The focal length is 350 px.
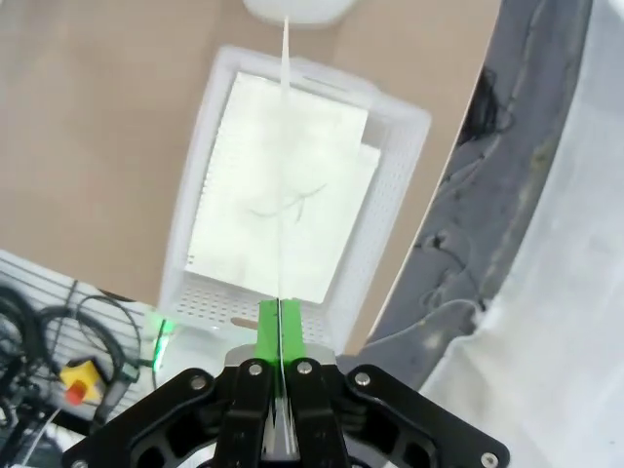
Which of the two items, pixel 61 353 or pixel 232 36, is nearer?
pixel 232 36

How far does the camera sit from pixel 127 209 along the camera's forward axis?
385 mm

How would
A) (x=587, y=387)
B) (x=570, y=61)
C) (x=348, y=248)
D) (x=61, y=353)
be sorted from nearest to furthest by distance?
(x=348, y=248), (x=61, y=353), (x=587, y=387), (x=570, y=61)

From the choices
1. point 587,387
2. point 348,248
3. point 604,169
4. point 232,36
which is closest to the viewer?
point 232,36

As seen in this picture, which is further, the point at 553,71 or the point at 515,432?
the point at 553,71

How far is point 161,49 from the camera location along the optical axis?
332mm

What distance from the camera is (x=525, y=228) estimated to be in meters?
1.391

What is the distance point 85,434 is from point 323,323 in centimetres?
68.7

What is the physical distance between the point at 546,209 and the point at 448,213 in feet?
1.546

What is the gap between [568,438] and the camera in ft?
2.739

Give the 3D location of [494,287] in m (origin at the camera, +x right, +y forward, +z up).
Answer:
(0.828, 1.459, -0.204)

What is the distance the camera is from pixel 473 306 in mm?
1501

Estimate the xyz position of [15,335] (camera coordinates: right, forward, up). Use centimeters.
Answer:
(-65.1, 55.5, -20.4)

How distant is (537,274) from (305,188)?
4.235 ft

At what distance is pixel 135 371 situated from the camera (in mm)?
578

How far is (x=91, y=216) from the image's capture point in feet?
1.249

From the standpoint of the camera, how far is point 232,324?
0.376 m

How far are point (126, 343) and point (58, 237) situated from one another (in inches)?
11.70

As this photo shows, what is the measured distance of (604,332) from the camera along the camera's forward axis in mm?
873

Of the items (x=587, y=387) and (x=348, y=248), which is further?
(x=587, y=387)

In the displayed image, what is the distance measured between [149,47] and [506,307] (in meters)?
1.564

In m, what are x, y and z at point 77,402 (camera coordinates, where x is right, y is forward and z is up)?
(-0.450, 0.522, -0.306)

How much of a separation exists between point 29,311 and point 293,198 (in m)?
0.605
